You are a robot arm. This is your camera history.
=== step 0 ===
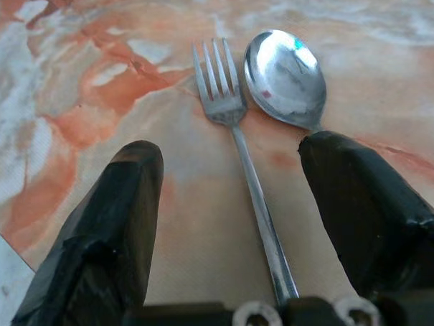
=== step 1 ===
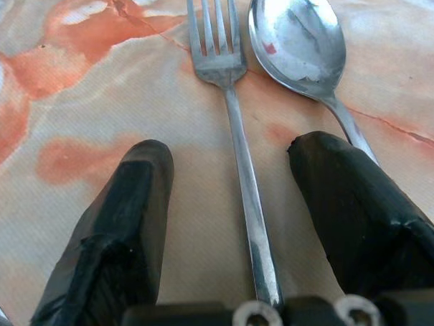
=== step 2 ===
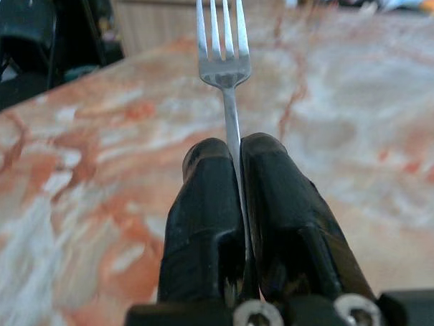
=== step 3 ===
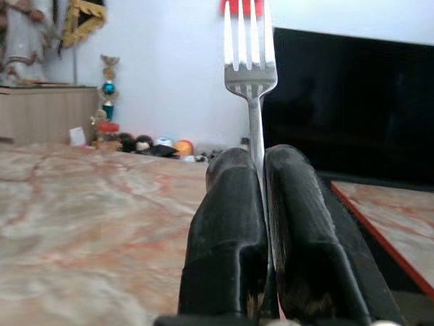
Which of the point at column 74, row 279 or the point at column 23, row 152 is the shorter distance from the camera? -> point at column 74, row 279
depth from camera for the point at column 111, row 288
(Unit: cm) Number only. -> 34.6
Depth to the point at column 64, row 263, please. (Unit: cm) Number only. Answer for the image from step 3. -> 38.1
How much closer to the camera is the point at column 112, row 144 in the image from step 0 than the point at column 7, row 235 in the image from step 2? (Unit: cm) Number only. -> 6.2
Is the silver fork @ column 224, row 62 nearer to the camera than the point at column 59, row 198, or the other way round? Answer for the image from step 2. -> silver fork @ column 224, row 62
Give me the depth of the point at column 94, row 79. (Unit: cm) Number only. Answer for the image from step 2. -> 44.0
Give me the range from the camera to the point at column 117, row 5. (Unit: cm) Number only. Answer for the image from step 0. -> 22.5
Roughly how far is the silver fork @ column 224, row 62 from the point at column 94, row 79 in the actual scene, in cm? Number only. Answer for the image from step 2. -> 37.7
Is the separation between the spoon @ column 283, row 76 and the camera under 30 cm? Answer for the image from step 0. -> Yep
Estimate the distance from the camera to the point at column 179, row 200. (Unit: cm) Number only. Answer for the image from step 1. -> 9.9
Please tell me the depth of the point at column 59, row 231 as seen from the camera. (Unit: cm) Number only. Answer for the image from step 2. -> 21.2
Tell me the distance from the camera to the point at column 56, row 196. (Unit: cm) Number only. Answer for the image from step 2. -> 24.1
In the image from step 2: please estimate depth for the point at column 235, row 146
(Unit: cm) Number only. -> 10.1
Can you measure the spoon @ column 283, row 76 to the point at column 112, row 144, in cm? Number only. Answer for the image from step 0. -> 9.3
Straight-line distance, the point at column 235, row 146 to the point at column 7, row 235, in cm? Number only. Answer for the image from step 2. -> 20.5
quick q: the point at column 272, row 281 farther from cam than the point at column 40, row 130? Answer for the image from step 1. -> Nope
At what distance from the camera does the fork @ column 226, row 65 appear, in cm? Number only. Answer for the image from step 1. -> 12.4
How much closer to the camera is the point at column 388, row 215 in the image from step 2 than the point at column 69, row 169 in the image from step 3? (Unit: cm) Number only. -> 54.2
